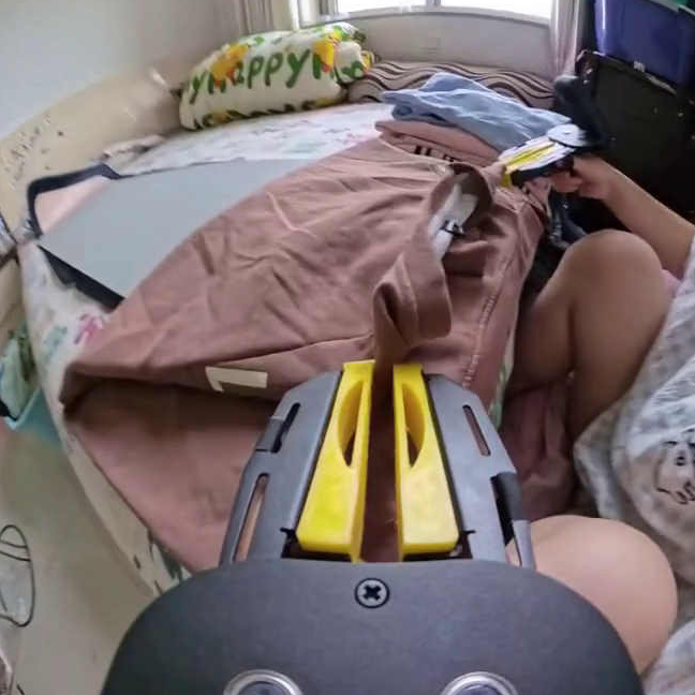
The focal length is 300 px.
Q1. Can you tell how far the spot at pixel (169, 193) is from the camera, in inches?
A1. 23.2 inches.

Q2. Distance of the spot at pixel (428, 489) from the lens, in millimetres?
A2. 69 millimetres.

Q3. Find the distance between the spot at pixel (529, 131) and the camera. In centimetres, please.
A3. 46.1 centimetres.

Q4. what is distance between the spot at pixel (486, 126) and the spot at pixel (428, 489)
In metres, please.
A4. 0.687 metres.

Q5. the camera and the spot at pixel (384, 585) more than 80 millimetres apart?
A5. No.

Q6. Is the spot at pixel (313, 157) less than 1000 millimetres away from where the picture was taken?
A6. Yes.

